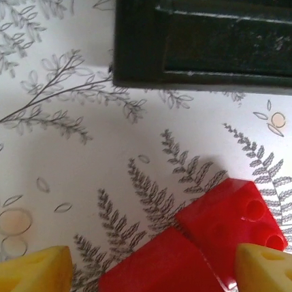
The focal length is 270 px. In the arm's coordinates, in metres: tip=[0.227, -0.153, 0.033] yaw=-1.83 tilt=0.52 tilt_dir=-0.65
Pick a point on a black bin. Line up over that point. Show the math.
Black bin: at (241, 40)
Going straight down, the gripper lands at: (153, 256)
Error right in the image ≈ 0.023 m
Error up in the image ≈ 0.069 m
Image right, in the arm's axes = (cos(yaw), sin(yaw)) = (cos(-1.83), sin(-1.83)) = (-0.256, -0.967)
Image up, in the arm's axes = (-sin(yaw), cos(yaw)) = (0.967, -0.256)
Move = error right × image right + error up × image up = 0.023 × (-0.256, -0.967) + 0.069 × (0.967, -0.256) = (0.061, -0.040) m
Target = tip + move = (0.227, -0.153) + (0.061, -0.040) = (0.288, -0.193) m
Length of the move = √(0.061² + (-0.040)²) = 0.073 m
Lined up before moving (within 0.02 m)? 0.073 ≥ 0.02, so no
